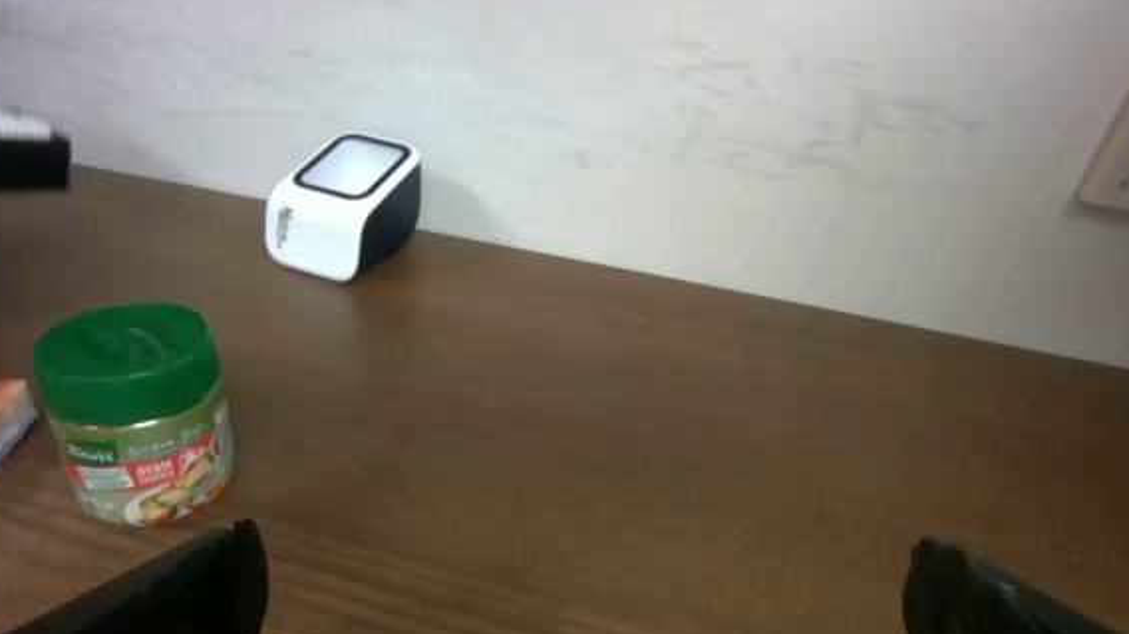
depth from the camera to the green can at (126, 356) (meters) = 0.27
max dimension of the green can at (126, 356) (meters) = 0.10
